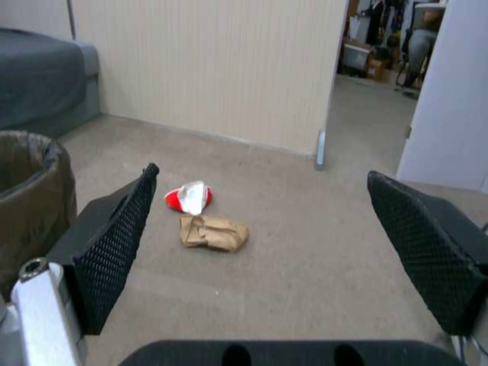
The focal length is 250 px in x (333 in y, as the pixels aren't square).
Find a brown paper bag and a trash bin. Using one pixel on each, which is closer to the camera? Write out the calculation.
Brown paper bag: pixel (222, 234), depth ≈ 69.5 cm
Trash bin: pixel (38, 196), depth ≈ 38.3 cm
Comparison: 38.3 < 69.5
Closer: trash bin
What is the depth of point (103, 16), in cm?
124.2
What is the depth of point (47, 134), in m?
1.06
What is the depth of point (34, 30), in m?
1.31
